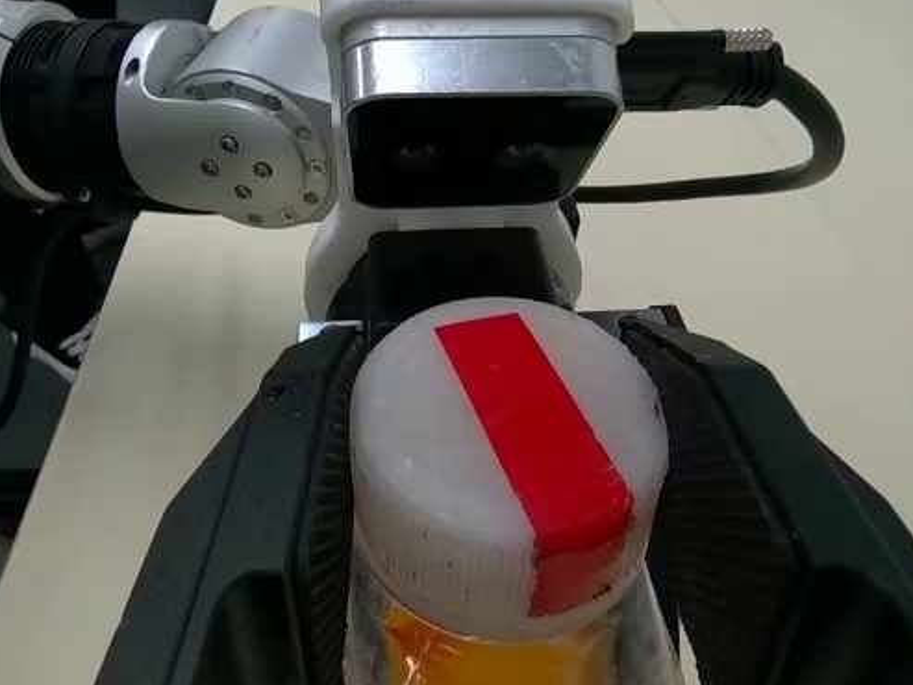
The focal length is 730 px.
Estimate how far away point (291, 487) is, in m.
0.07
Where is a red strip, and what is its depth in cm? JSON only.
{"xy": [567, 484], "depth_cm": 7.4}
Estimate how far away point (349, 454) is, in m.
0.08
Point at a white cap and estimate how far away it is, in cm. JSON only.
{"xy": [510, 437], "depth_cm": 7.8}
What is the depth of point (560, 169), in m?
0.12
